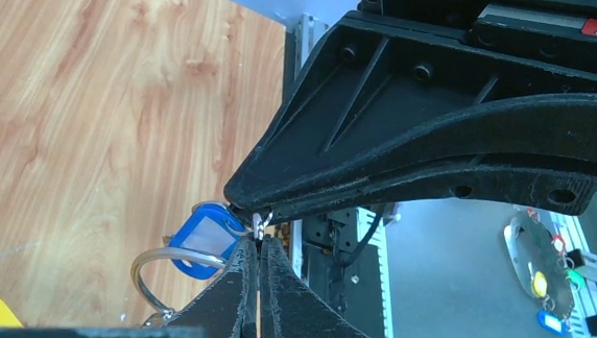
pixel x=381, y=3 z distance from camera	169 millimeters
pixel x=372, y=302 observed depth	505 millimeters
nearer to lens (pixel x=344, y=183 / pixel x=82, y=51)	Pixel x=344, y=183
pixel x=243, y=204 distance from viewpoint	152 millimeters
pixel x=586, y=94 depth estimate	132 millimeters
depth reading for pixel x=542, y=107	133 millimeters
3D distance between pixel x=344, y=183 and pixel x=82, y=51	435 millimeters
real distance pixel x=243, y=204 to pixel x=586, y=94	105 millimeters
